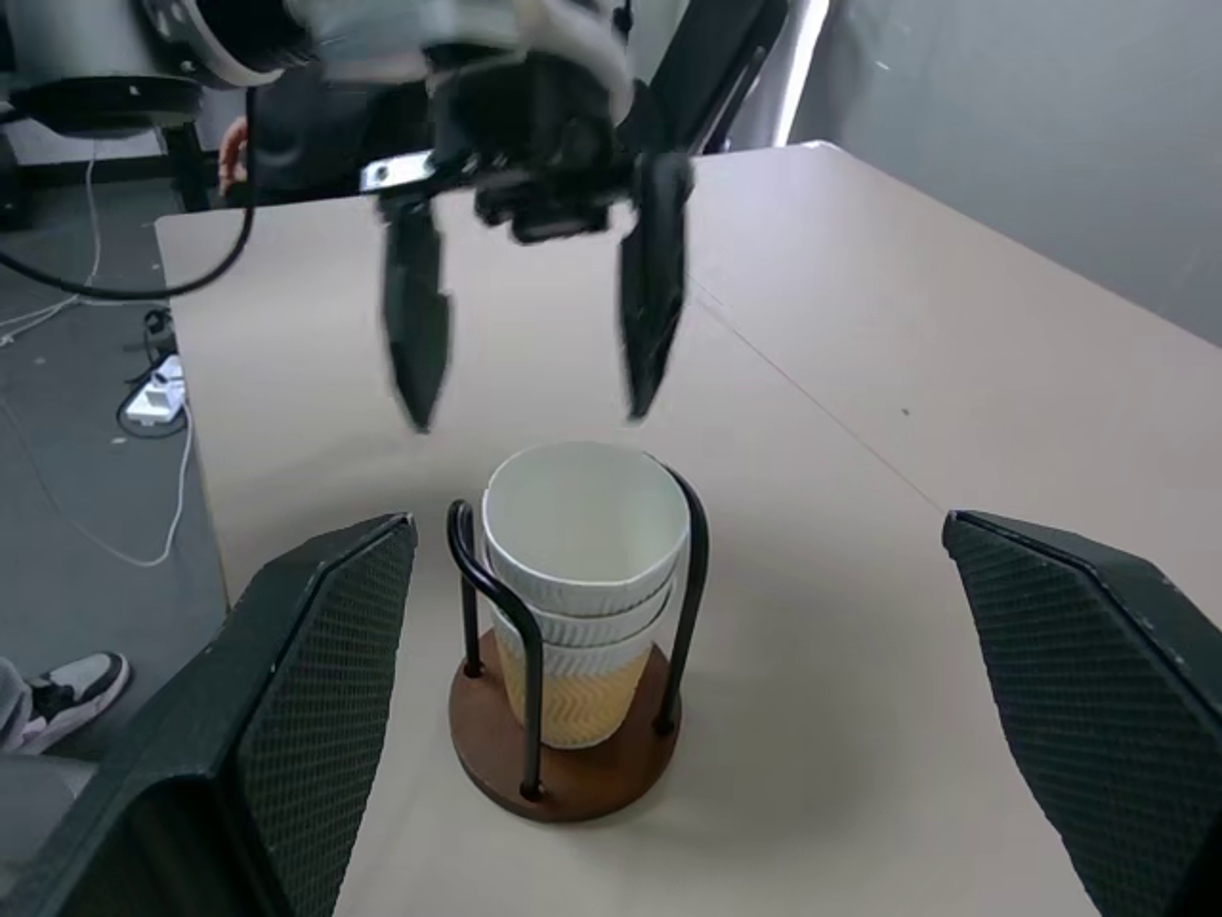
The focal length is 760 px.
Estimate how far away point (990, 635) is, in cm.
9.4
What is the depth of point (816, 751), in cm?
33.0
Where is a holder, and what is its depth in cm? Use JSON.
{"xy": [583, 784], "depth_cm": 30.4}
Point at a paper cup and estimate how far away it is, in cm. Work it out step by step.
Pixel: (587, 524)
Edges: (484, 530), (688, 530)
Apparent size = 688 - 484 = 204 px
Physical size ≈ 6.8 cm
Depth = focal length × physical size / apparent size = 760 × 6.8 / 204 = 25.3 cm
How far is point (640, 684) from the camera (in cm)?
34.0
